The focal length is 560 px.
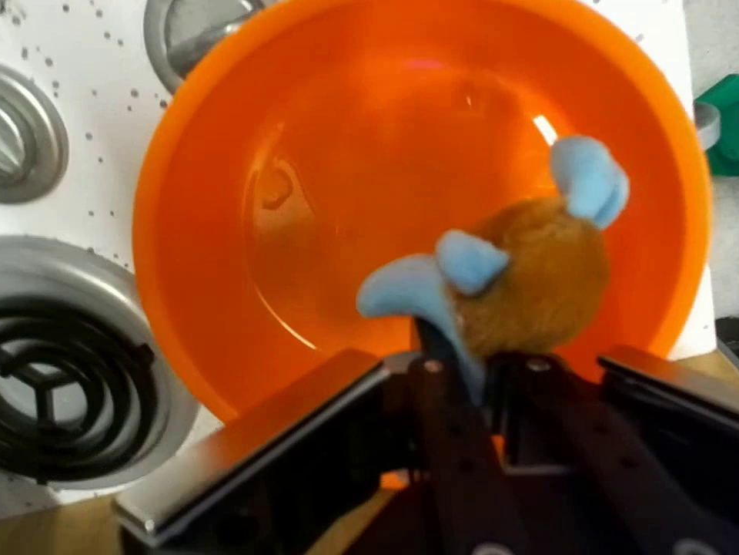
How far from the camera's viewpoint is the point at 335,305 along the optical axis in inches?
8.89

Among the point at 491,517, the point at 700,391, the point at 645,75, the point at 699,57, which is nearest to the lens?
the point at 491,517

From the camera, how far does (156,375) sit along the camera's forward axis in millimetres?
230

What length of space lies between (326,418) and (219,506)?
0.027 m

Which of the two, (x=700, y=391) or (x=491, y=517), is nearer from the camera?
(x=491, y=517)

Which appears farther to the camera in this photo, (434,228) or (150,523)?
(434,228)

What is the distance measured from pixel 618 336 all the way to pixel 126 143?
185mm

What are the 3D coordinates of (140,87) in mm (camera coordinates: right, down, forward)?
(-81, -67, 199)

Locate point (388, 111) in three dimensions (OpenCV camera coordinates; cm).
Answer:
(0.7, -5.7, 19.6)

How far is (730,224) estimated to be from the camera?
2.698ft

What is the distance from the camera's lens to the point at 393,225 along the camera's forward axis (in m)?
0.213

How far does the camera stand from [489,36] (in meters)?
0.171

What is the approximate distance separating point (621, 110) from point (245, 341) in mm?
145

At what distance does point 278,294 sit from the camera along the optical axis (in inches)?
8.71

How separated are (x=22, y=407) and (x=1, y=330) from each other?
40 mm

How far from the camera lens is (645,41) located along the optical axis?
0.189m

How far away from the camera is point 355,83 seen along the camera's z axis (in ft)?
0.624

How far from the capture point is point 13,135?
20.0 cm

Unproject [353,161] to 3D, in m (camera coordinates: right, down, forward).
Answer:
(-0.006, -0.042, 0.204)

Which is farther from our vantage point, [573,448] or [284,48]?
[284,48]

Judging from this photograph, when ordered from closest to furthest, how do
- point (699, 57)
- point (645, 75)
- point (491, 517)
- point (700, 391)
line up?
point (491, 517) < point (700, 391) < point (645, 75) < point (699, 57)

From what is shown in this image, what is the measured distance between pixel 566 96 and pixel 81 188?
17.8 cm
